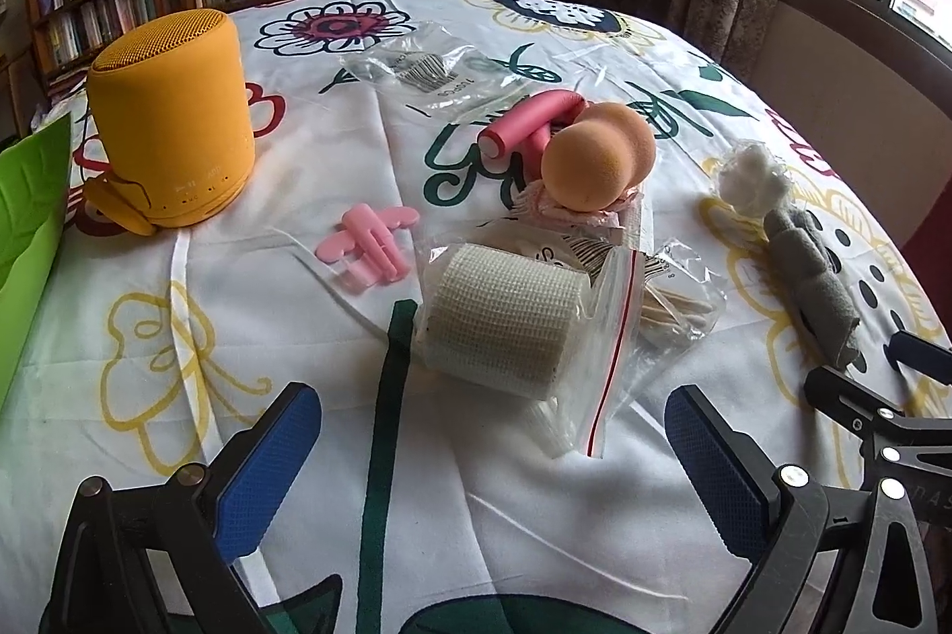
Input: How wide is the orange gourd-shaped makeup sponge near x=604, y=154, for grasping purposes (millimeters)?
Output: ~32 millimeters
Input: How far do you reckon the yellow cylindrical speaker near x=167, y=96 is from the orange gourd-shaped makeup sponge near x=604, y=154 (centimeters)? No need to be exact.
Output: ~16 centimeters
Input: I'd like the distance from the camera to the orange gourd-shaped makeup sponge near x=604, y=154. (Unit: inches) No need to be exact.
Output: ~6 inches
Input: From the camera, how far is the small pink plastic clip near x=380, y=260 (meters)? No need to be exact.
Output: ~0.15 meters
